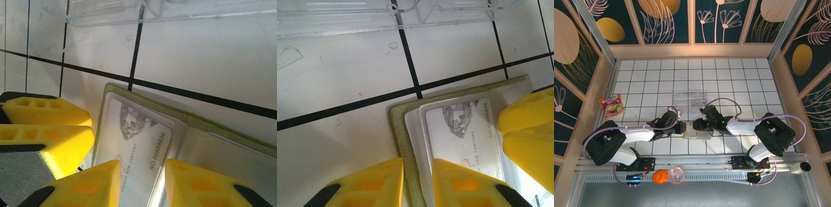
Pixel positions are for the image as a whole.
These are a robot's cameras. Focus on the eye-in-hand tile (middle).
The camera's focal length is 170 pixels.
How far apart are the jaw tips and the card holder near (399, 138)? About 19 millimeters
